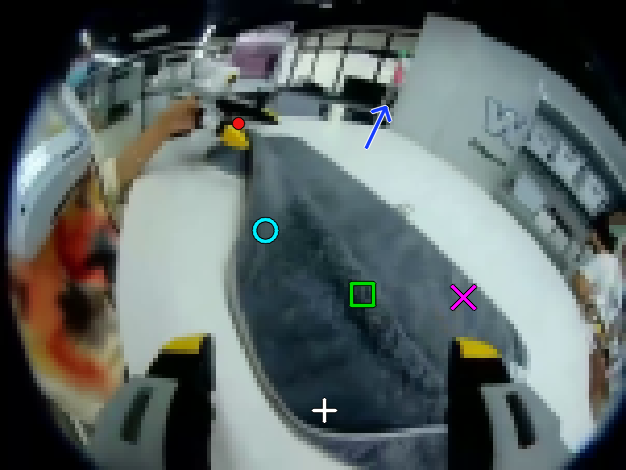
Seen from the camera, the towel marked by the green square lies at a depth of 7 inches.
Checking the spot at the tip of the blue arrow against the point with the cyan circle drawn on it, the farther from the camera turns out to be the spot at the tip of the blue arrow.
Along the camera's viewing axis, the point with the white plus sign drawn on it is 5 inches out.
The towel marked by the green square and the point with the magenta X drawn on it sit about 7 inches from each other.
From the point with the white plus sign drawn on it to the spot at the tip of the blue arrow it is 120 inches.
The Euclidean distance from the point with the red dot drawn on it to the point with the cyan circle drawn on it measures 22 inches.
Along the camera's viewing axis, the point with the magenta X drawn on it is 9 inches out.
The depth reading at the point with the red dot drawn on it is 22 inches.
